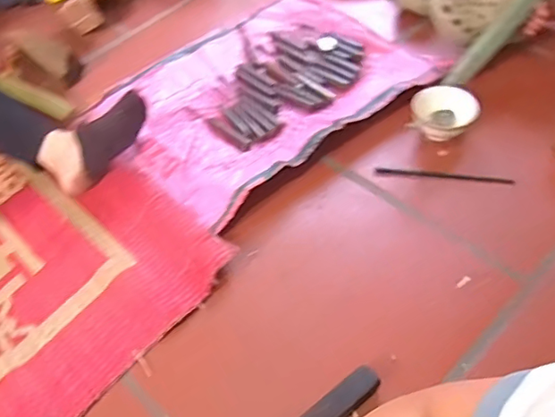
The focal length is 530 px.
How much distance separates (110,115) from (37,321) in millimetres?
360

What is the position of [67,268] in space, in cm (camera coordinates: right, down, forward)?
(-34.7, 10.1, 85.7)

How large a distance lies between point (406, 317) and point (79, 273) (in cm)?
52.9

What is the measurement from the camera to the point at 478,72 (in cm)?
106.6

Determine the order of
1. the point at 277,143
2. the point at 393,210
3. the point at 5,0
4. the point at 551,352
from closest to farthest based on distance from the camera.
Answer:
the point at 551,352, the point at 393,210, the point at 277,143, the point at 5,0

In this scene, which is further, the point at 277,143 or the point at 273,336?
the point at 277,143

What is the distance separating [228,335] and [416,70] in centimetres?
61.6

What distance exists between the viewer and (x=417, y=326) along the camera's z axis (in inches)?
31.39

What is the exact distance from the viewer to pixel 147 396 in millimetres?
720

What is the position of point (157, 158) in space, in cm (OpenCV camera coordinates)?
(-21.7, -8.5, 96.6)

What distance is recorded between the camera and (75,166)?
36.93 inches

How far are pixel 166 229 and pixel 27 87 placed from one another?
0.520m

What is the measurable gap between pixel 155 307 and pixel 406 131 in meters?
0.543

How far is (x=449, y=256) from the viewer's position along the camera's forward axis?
823mm

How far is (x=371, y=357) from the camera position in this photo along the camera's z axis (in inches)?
31.74

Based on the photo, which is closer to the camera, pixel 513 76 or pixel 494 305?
pixel 494 305

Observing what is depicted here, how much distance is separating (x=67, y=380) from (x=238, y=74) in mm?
698

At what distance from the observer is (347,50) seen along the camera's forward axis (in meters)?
1.141

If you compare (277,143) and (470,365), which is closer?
(470,365)

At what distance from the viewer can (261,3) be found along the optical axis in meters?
1.304

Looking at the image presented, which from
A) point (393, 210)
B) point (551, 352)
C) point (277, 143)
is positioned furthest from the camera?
point (277, 143)

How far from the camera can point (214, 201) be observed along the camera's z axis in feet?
2.916

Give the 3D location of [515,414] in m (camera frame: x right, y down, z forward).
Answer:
(0.111, 0.097, 0.241)
